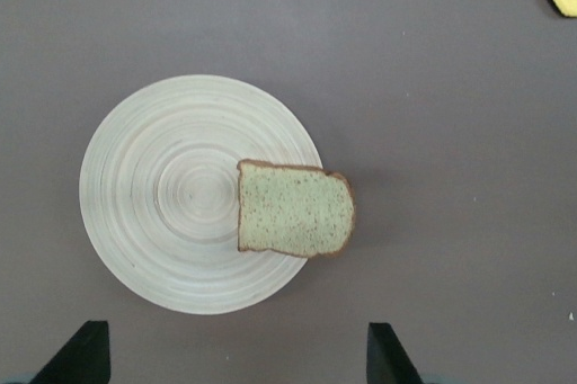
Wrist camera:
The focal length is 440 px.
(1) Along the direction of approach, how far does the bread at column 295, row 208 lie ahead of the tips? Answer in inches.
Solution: 14
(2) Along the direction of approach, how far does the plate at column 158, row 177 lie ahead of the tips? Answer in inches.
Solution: 15
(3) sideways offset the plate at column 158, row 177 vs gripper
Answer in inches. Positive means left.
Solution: 5
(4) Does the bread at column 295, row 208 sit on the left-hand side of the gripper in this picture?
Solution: no
